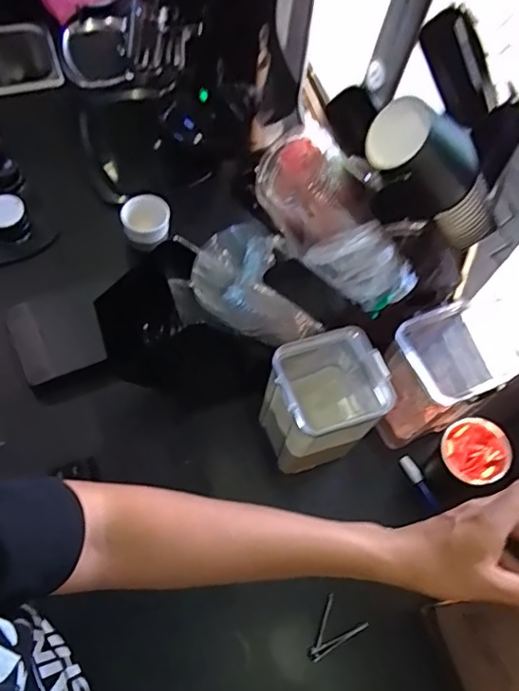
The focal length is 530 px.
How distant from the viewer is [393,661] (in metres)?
0.61

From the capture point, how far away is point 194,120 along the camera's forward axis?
3.082 ft

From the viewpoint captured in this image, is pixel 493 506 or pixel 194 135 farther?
pixel 194 135

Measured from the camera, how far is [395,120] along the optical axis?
1.583 feet

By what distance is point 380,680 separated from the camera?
59.4 cm

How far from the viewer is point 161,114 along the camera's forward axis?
38.21 inches

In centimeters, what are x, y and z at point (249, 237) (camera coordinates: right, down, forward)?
(-1.4, -10.4, 58.7)

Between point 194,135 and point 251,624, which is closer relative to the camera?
point 251,624

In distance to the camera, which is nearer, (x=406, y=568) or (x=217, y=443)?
(x=406, y=568)

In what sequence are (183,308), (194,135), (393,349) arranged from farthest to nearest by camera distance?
1. (194,135)
2. (393,349)
3. (183,308)

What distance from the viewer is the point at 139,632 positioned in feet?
1.75

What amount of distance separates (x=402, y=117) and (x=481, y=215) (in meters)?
0.15

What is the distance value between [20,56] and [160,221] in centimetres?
51.9

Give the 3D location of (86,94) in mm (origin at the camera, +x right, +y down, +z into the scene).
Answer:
(-305, -418, 1007)

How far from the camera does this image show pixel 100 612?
1.711 feet

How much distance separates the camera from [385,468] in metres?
0.74

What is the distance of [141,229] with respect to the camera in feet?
2.64

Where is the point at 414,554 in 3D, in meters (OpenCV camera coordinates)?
(0.126, 0.174, 0.421)

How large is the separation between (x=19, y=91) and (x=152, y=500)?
87.3 cm

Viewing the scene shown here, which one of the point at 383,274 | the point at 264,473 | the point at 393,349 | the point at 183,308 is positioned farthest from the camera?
the point at 264,473

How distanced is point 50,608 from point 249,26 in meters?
0.83

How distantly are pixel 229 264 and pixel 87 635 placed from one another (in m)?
0.43

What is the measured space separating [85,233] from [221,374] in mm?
348
